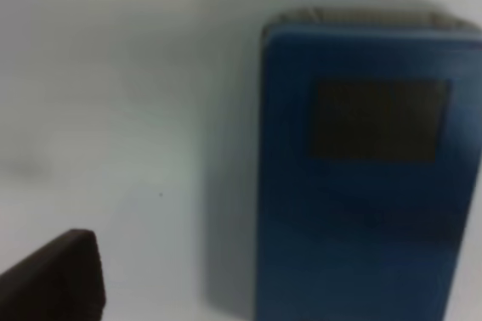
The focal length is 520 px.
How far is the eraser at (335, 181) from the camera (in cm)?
13.2
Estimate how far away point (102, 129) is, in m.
0.150
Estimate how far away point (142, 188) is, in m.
0.157
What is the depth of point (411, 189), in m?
0.133
